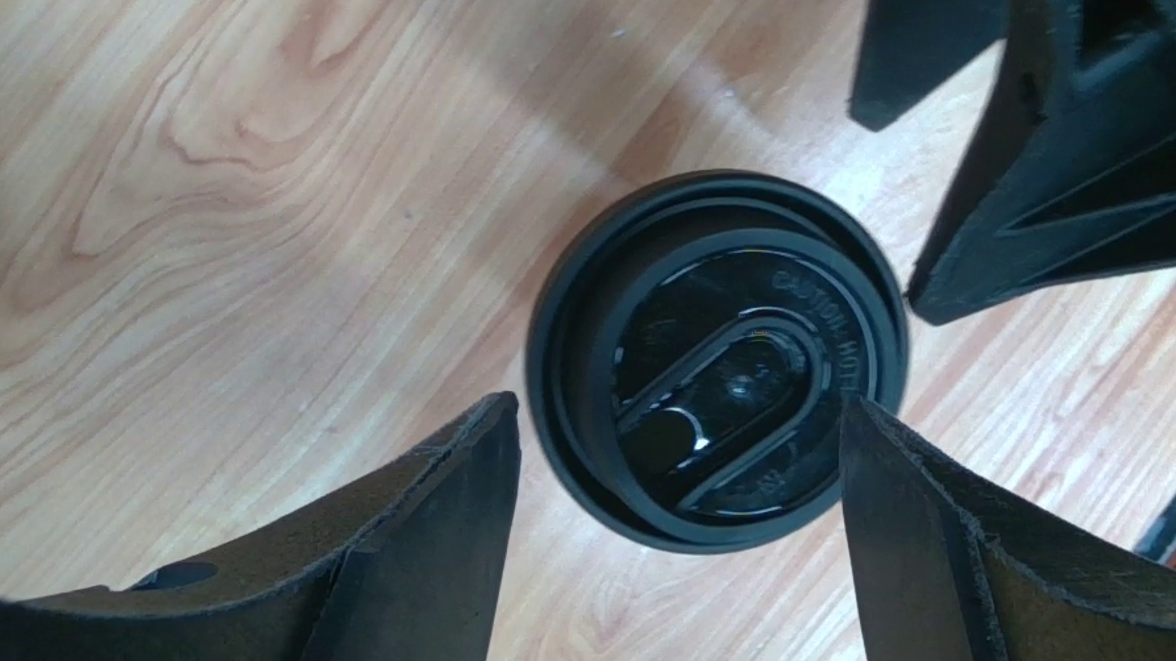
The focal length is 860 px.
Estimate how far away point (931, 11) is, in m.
0.213
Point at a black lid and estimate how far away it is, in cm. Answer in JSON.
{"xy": [719, 308], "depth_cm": 17.5}
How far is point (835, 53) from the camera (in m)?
0.282
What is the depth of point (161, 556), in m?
0.257
